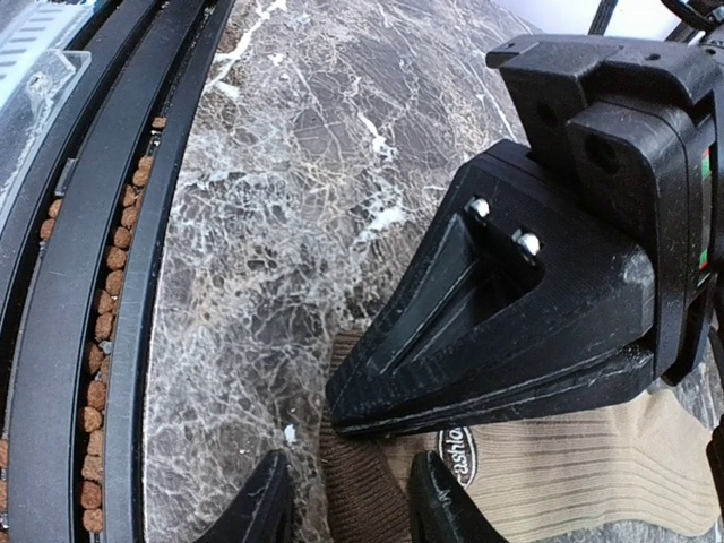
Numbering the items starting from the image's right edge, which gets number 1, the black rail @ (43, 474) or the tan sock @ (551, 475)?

the tan sock

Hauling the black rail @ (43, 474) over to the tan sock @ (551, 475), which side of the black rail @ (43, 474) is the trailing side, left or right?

left

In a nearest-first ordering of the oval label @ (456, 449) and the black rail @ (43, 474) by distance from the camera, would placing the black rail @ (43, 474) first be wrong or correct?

correct

